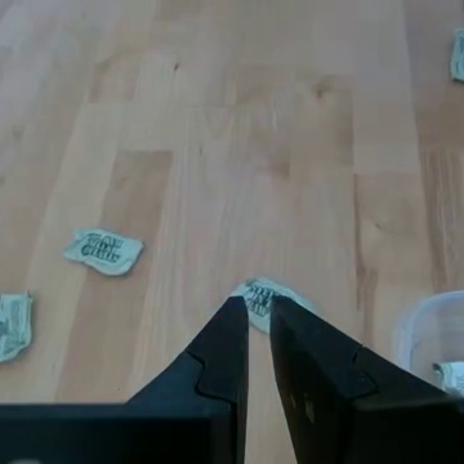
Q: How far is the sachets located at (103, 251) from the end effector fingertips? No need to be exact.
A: 0.22 m.
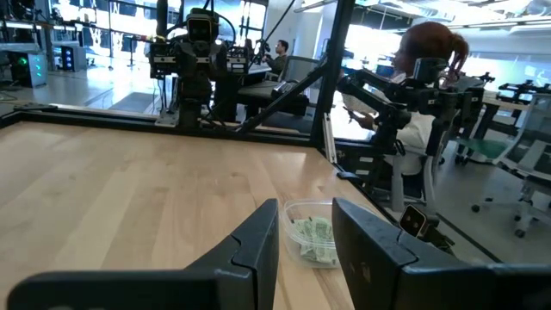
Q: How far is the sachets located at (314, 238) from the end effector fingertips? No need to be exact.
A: 0.29 m.
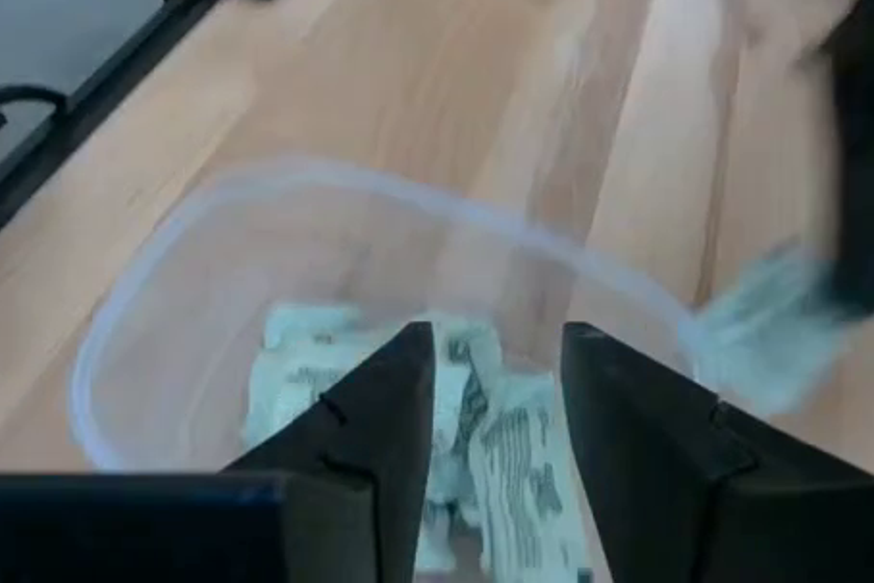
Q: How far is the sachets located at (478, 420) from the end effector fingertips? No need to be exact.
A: 0.07 m.
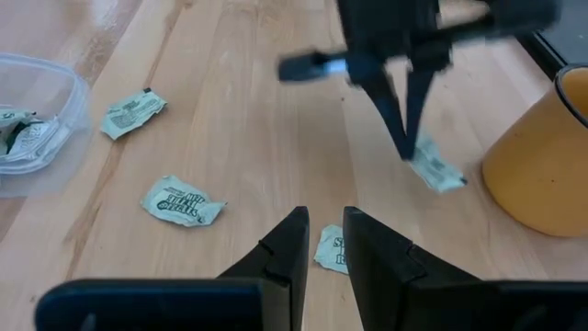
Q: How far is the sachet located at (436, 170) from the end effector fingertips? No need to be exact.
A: 0.15 m.
